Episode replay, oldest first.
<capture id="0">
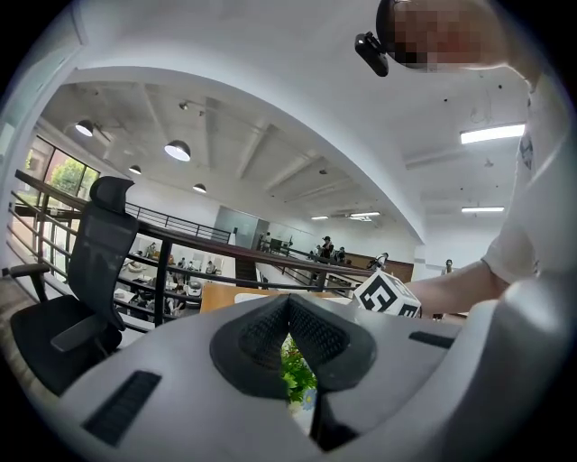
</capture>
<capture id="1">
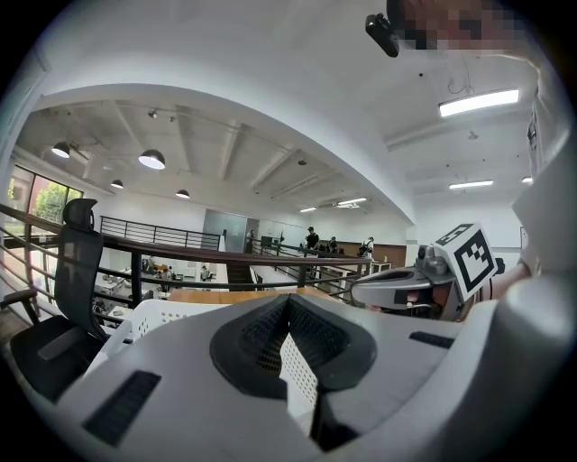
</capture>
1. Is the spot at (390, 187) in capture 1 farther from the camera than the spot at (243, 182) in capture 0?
No
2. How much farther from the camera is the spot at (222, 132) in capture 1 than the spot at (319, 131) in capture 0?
1.87 metres
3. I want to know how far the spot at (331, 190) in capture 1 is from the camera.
5.28 metres
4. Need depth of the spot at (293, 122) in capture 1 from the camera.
1.09 metres
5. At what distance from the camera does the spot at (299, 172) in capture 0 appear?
4.39 metres
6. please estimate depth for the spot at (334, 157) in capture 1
1.41 metres
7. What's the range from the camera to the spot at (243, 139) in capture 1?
3.29 metres
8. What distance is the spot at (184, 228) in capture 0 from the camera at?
5.25 metres
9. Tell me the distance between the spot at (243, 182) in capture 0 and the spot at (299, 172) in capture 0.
3.15 metres
